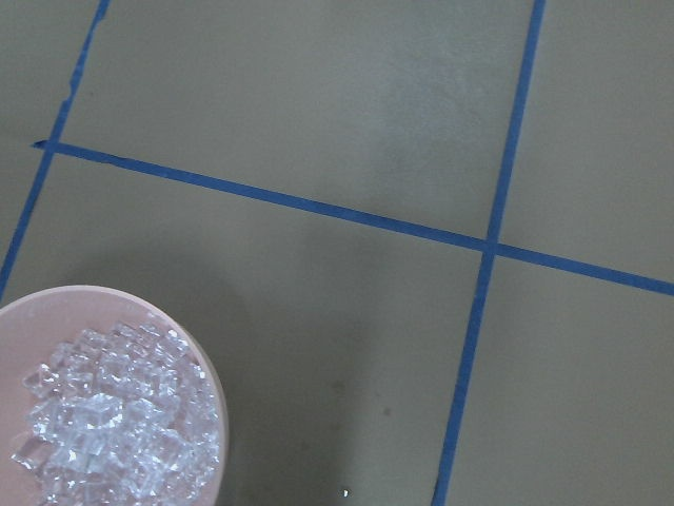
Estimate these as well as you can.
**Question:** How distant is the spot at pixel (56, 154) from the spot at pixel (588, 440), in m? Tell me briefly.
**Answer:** Around 0.514 m.

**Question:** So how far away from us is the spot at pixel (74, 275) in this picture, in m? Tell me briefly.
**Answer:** Roughly 0.424 m.

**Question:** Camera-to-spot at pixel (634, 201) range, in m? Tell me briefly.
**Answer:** Somewhere near 0.404 m.

